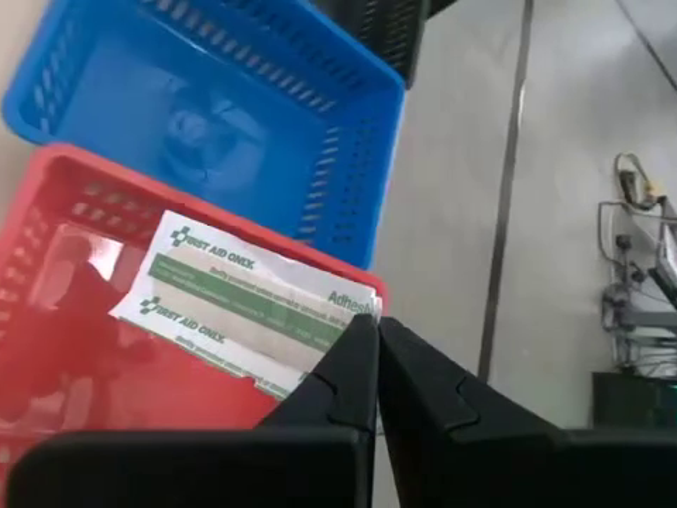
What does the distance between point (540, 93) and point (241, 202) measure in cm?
235.3

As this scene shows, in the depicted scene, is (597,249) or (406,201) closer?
(406,201)

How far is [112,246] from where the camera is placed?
0.199m

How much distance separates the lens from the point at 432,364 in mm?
79

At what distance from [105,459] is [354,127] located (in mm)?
238

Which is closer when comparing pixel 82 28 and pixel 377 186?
pixel 82 28

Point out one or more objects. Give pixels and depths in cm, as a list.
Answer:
- pale strip (246, 305): 10.4 cm
- red bin (48, 352): 18.1 cm

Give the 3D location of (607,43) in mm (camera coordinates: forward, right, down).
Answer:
(2749, 1611, -1265)

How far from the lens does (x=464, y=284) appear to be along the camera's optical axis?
5.642ft

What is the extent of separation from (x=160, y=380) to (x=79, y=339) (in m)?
0.039

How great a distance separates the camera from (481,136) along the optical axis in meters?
1.878

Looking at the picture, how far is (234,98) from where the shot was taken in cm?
24.3

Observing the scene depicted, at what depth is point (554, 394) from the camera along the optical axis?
2.039 m

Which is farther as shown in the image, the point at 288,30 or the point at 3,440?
the point at 288,30

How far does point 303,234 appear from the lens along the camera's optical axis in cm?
25.3

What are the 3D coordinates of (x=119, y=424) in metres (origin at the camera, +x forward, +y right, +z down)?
(0.196, -0.095, 0.074)

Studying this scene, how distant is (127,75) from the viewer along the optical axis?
210mm

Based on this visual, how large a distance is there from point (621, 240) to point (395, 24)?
283.3 cm
